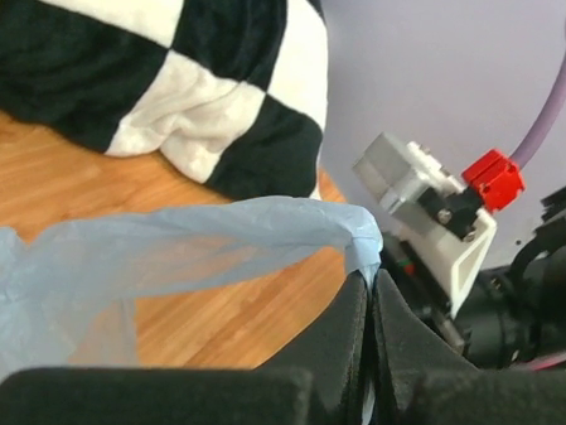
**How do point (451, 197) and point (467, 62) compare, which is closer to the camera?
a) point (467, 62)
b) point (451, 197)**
b) point (451, 197)

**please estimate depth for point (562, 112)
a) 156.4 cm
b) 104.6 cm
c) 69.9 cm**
c) 69.9 cm

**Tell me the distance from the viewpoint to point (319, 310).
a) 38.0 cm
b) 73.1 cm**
b) 73.1 cm

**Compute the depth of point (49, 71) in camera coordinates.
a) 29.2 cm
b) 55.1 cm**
b) 55.1 cm

